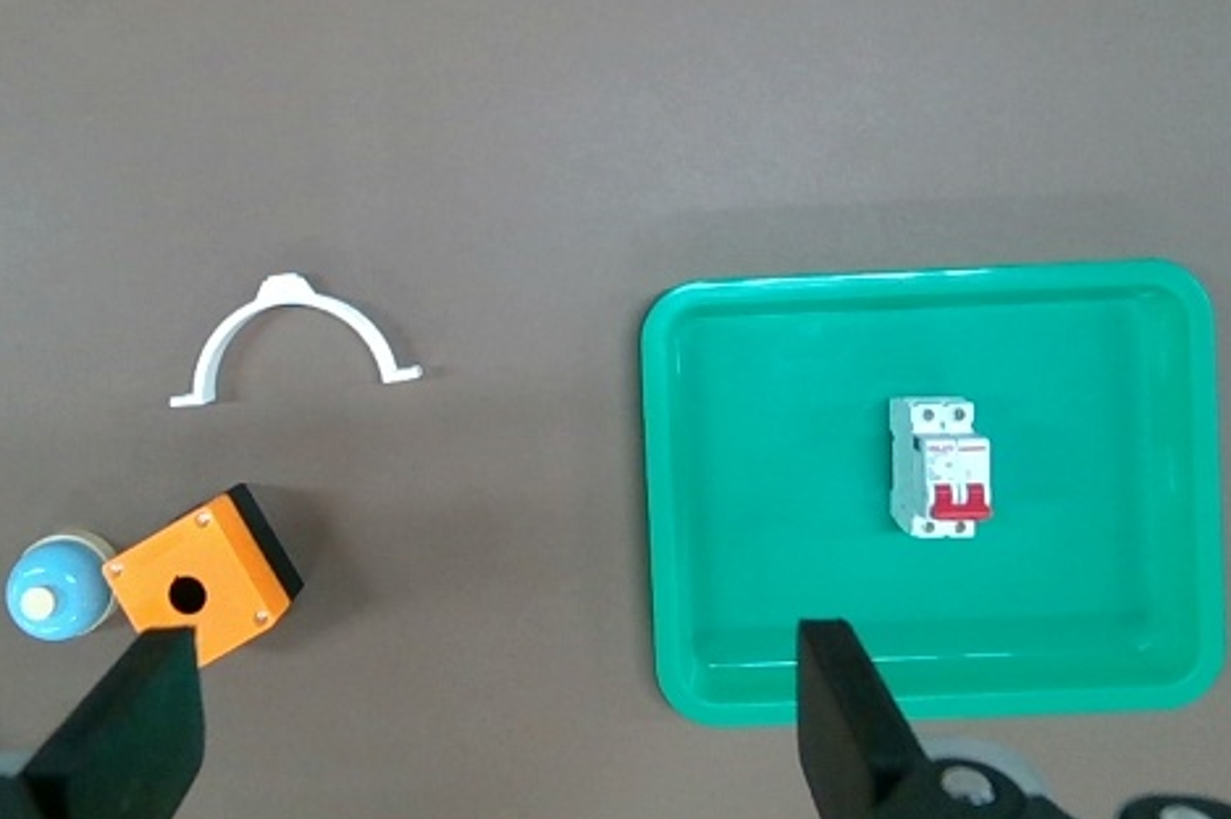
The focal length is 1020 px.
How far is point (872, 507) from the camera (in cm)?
61.9
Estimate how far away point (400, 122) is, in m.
0.62
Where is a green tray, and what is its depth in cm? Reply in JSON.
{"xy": [767, 636], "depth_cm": 62.3}
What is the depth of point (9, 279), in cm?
63.0
